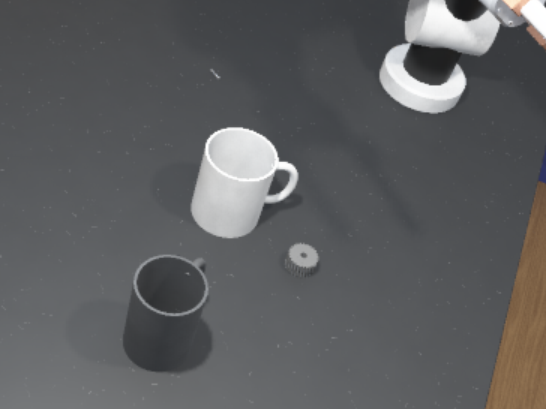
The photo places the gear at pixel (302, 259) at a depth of 1046 mm.
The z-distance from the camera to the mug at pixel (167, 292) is 934 mm.
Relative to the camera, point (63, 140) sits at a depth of 1113 mm.
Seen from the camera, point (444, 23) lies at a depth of 1223 mm.
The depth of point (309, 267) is 1042 mm.
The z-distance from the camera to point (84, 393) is 882 mm.
